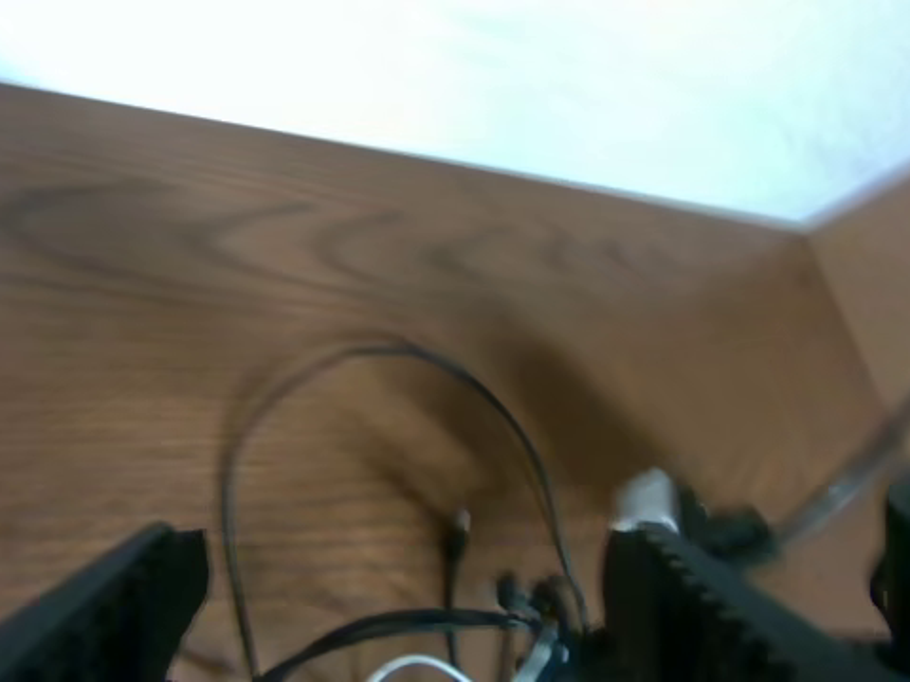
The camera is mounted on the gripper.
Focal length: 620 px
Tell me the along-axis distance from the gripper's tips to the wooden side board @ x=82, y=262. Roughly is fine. 28 cm in the pointing direction.
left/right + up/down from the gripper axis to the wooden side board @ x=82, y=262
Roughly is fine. Move 20 cm to the left and 5 cm down.
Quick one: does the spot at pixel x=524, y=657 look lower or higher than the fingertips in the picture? The spot at pixel x=524, y=657 is lower in the picture.
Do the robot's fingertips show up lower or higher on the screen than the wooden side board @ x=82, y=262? The robot's fingertips are lower in the frame.
